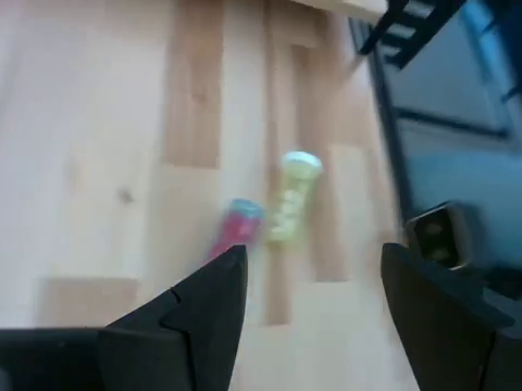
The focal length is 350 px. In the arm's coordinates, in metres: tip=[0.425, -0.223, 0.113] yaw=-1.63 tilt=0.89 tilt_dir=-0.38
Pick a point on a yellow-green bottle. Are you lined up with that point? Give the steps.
Yellow-green bottle: pixel (301, 164)
Where the gripper would land if lowered straight down: (229, 316)
Error right in the image ≈ 0.036 m
Error up in the image ≈ 0.096 m
Image right, in the arm's axes = (cos(yaw), sin(yaw)) = (cos(-1.63), sin(-1.63)) = (-0.059, -0.998)
Image up, in the arm's axes = (-sin(yaw), cos(yaw)) = (0.998, -0.059)
Move = error right × image right + error up × image up = 0.036 × (-0.059, -0.998) + 0.096 × (0.998, -0.059) = (0.094, -0.042) m
New position = tip + move = (0.425, -0.223) + (0.094, -0.042) = (0.519, -0.265) m
Distance to move = √(0.094² + (-0.042)²) = 0.103 m
Lined up (within 0.02 m)? 0.103 ≥ 0.02, so no
